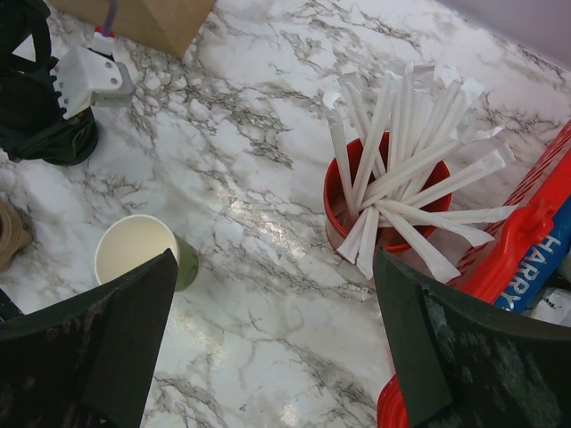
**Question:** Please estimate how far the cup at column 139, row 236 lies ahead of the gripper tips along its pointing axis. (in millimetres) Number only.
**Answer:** 142

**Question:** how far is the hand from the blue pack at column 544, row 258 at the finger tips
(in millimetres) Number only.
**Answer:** 202

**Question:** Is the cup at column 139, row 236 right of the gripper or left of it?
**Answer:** left

